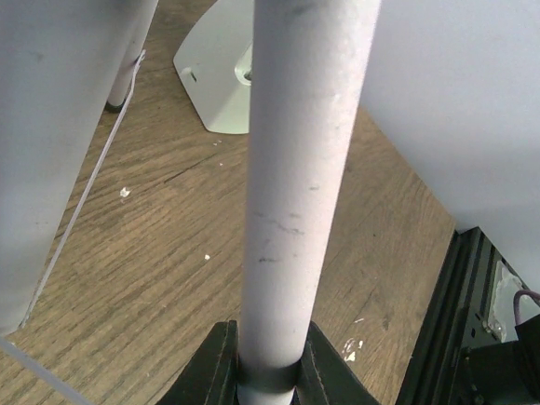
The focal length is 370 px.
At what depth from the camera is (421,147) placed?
2.154ft

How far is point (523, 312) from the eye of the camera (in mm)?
564

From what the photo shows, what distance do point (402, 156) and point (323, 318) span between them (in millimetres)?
381

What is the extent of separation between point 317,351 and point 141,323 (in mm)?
215

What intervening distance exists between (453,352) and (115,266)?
1.296ft

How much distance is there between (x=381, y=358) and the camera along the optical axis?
36.7cm

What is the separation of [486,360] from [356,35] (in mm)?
471

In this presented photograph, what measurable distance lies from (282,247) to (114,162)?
0.283 m

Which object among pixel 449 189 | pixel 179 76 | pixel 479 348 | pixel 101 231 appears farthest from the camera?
pixel 449 189

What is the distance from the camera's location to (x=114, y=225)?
0.273m

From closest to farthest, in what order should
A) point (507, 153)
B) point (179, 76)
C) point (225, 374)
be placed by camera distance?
1. point (225, 374)
2. point (179, 76)
3. point (507, 153)

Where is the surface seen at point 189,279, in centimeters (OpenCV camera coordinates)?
(-6.4, 6.1, 28.7)

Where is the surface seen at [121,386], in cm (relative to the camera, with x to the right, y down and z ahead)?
(-9.4, 11.6, 22.4)

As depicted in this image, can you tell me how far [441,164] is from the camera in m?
0.651

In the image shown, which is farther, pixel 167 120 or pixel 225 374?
pixel 167 120

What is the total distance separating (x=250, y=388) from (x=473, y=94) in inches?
25.57

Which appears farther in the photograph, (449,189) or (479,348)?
(449,189)

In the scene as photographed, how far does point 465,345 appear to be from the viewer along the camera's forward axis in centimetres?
44.4

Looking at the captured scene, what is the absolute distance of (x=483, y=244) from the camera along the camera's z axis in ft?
2.100

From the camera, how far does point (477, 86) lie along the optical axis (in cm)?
57.6

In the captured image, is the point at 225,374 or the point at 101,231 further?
the point at 101,231

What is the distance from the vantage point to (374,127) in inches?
24.45

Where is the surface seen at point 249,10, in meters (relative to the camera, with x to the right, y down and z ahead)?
(-0.019, -0.172, 0.329)
